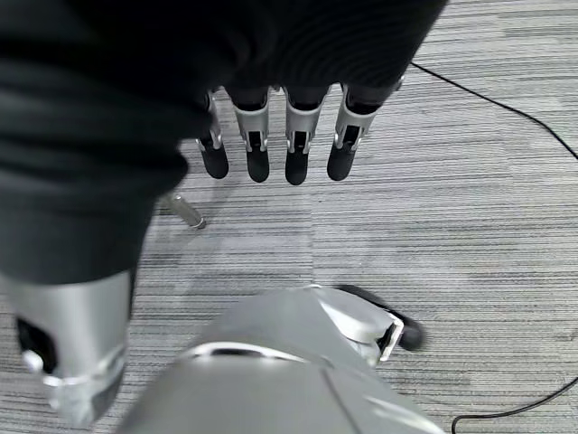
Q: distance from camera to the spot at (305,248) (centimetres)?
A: 57.7 cm.
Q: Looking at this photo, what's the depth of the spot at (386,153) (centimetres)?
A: 62.0 cm.
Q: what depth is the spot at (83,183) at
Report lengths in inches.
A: 2.2 in.
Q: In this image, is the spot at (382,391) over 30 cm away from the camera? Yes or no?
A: No.
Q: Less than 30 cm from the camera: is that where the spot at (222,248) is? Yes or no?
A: No.
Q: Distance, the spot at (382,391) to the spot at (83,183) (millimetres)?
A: 213 mm.
